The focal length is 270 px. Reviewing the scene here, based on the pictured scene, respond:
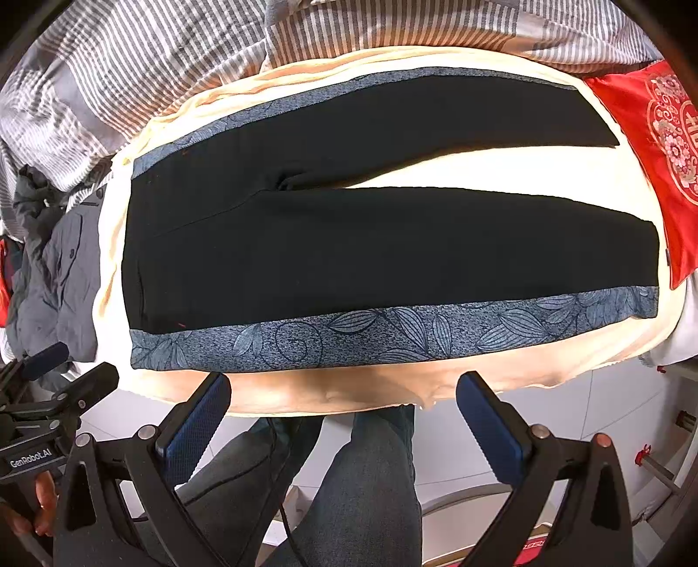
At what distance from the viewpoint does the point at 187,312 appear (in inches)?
11.53

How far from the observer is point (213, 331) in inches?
11.31

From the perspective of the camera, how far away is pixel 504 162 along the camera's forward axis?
246 mm

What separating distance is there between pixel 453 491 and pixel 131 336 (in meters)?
1.144

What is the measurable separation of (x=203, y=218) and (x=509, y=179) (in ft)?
1.228

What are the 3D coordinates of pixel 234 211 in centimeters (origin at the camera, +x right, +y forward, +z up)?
(-12.7, 28.9, 10.1)

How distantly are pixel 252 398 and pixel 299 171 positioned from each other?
0.958 feet

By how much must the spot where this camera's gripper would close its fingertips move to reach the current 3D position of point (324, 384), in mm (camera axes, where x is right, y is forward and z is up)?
(-22, 175, -66)

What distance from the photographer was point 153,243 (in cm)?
30.5

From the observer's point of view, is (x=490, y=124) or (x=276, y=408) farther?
(x=276, y=408)

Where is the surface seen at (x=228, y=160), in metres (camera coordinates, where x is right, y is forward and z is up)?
(-0.150, 0.299, 0.180)

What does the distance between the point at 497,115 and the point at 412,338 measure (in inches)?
11.90

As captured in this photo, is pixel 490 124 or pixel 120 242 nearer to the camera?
pixel 490 124

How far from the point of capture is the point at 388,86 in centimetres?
27.8

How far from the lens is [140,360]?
0.998 feet

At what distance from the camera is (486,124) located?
24.3 centimetres

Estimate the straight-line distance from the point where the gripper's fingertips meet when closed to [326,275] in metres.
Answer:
0.151

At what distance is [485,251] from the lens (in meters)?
0.242

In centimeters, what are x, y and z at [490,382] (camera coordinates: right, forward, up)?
(17.9, 27.5, -10.3)

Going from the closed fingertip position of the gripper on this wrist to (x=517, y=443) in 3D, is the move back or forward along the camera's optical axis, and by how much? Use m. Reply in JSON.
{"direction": "back", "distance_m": 0.071}

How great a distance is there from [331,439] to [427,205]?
0.806m

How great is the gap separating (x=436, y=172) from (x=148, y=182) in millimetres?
421

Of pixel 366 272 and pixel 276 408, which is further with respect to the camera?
pixel 276 408

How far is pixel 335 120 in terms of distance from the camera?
28.3 centimetres

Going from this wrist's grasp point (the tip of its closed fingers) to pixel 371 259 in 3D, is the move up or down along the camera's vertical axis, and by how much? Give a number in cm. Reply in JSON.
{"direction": "up", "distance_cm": 7.3}
